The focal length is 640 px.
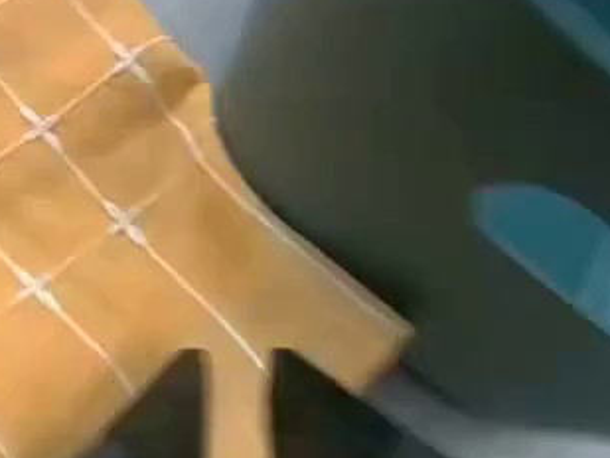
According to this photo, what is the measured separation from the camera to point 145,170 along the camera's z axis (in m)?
0.17

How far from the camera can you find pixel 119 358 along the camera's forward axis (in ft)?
0.51

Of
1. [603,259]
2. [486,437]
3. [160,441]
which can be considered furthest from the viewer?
[603,259]

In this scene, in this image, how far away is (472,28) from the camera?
0.09 m

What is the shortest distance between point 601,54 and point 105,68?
0.13m

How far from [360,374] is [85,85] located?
0.11 metres

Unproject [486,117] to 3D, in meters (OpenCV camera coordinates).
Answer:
(0.025, -0.016, 0.100)

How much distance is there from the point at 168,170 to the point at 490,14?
10.7 cm

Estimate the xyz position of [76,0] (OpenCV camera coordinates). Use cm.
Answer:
(-6.5, -6.5, 17.5)

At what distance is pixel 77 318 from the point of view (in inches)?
6.15

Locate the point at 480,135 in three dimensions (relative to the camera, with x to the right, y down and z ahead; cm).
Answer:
(2.5, -1.4, 10.3)

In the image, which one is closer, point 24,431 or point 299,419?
point 299,419

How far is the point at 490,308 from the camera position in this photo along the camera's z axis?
140 millimetres

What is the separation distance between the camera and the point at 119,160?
6.70 inches

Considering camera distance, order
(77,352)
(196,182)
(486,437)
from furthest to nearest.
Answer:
(486,437), (196,182), (77,352)

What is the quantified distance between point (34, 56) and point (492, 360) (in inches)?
5.45

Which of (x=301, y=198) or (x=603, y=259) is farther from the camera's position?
(x=603, y=259)

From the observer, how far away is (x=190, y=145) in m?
0.18

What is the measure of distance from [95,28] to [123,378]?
98mm

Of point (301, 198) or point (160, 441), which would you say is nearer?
point (160, 441)

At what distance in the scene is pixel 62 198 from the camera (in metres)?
0.16

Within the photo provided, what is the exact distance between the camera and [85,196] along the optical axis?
0.538 ft
